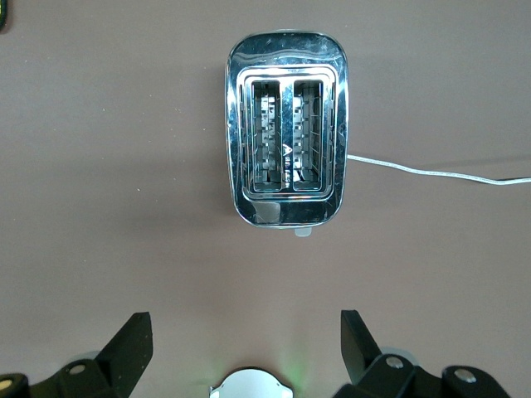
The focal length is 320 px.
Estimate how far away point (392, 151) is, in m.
0.584
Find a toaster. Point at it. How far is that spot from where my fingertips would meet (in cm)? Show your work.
Where the fingertips would meet: at (246, 317), depth ≈ 16.4 cm
Toaster: at (286, 128), depth ≈ 40.3 cm
Forward = object depth - fingertip depth = 40.3 - 16.4 = 23.9 cm
Right of the fingertips ≈ 3.5 cm
Down from the fingertips ≈ -14.9 cm
Total distance = sqrt(forward^2 + right^2 + down^2) = sqrt(23.9^2 + 3.5^2 + (-14.9)^2) = 28.4 cm
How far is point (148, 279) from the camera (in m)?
0.655
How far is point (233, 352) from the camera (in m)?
0.699
